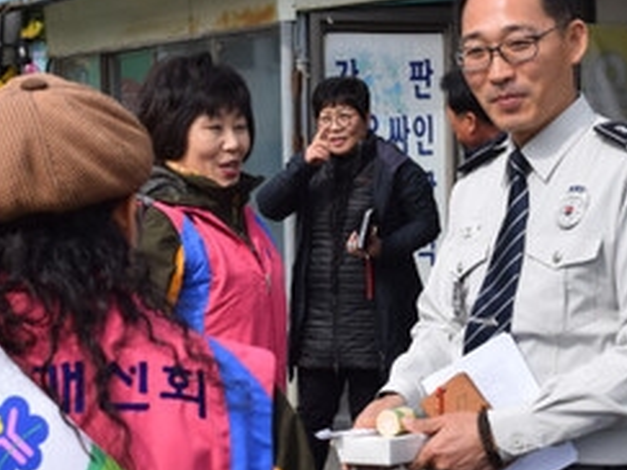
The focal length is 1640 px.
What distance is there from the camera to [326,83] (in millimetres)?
6542

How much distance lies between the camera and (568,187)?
2.89 metres

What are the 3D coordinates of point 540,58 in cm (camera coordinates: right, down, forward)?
(40, -31, 291)

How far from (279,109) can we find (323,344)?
163 inches

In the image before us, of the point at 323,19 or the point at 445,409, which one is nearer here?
the point at 445,409

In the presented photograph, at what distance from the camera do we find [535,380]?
112 inches

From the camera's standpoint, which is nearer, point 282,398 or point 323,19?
point 282,398

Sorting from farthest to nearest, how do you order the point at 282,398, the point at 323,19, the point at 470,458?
the point at 323,19, the point at 470,458, the point at 282,398

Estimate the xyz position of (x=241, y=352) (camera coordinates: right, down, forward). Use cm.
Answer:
(-10, 16, 218)

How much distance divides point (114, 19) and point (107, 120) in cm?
1144

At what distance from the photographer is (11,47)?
15.0m

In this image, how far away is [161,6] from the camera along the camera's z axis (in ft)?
40.0

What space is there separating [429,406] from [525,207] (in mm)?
397

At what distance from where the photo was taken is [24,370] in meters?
2.04

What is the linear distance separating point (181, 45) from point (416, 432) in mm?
9288

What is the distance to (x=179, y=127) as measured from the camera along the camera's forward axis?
4736 millimetres

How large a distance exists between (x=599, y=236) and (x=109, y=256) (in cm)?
104

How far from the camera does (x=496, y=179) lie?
3.14 metres

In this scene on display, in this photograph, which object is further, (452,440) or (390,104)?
(390,104)

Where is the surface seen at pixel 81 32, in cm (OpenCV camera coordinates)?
(-203, -177, 1428)

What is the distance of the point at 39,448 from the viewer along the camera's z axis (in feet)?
6.63

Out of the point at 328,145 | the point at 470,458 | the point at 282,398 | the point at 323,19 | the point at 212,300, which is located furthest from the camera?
the point at 323,19

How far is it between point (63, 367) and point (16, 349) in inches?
2.4
